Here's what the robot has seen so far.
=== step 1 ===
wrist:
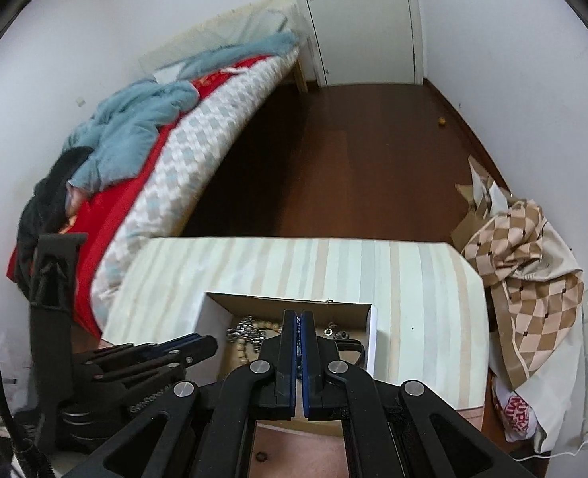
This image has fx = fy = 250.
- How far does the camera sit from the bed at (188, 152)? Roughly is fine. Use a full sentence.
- The depth at the bed at (188, 152) is 601 mm.
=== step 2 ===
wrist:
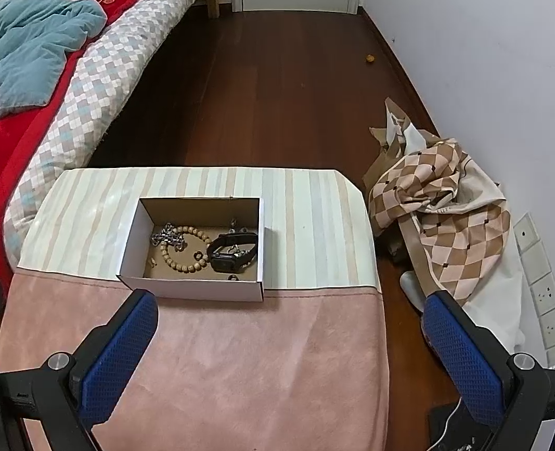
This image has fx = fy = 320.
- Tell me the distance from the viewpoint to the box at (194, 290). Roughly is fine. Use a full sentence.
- In this image, the depth of the box at (194, 290) is roughly 383 mm.
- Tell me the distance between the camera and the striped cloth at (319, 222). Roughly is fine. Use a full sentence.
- The striped cloth at (319, 222) lies at roughly 479 mm from the camera.
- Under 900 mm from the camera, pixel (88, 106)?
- Yep.
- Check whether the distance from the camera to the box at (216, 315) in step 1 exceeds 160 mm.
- Yep.
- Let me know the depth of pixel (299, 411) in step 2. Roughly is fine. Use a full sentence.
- From where the picture was taken, pixel (299, 411) in step 2 is about 339 mm away.
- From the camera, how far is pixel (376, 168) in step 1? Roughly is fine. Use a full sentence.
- Looking through the camera, pixel (376, 168) in step 1 is about 1066 mm away.
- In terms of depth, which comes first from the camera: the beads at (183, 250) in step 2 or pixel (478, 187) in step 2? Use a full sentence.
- Out of the beads at (183, 250) in step 2 and pixel (478, 187) in step 2, closest to the camera is the beads at (183, 250) in step 2.
